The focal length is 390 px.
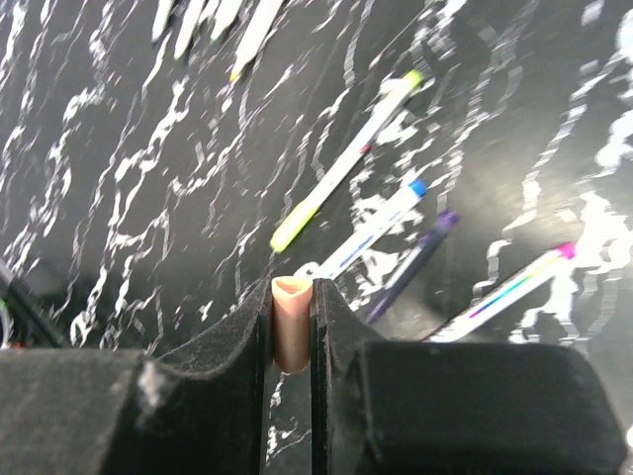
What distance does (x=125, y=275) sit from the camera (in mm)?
357

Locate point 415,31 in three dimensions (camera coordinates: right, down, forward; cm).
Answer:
(6.1, -12.9, 23.7)

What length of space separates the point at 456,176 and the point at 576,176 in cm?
5.9

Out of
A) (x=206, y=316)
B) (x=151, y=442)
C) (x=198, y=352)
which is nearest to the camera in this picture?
(x=151, y=442)

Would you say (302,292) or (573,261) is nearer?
(302,292)

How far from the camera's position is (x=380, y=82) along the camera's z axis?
24.7 cm

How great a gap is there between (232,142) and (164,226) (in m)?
0.097

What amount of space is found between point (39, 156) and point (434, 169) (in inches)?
16.74

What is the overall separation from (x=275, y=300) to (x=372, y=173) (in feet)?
0.494

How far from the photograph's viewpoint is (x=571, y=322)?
200mm

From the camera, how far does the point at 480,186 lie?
220 millimetres

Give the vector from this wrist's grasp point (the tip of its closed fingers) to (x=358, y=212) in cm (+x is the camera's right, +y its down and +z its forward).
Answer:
(3.5, -3.6, 10.4)

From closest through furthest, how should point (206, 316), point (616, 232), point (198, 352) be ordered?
point (198, 352), point (616, 232), point (206, 316)

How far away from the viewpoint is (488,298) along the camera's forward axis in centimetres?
21.0

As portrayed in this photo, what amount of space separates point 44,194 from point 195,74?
0.237m

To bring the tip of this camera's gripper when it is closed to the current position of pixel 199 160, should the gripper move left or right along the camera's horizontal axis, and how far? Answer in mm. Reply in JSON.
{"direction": "left", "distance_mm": 88}

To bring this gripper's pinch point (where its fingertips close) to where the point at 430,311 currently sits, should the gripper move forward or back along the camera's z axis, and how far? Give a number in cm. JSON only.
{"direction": "forward", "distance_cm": 8.3}

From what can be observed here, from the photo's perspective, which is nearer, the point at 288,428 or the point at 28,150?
the point at 288,428

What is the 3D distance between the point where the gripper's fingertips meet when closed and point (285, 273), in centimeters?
13.0

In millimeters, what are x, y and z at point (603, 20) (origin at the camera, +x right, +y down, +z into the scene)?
(144, -111, 194)

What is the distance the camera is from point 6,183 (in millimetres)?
455

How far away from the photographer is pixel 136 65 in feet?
1.152

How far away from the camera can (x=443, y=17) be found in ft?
0.753

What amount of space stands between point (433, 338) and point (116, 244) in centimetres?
29.6

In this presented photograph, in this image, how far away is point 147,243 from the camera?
0.343m

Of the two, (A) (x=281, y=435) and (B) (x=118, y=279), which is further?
(B) (x=118, y=279)

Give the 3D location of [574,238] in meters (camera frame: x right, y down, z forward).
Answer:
(0.133, -0.001, 0.199)
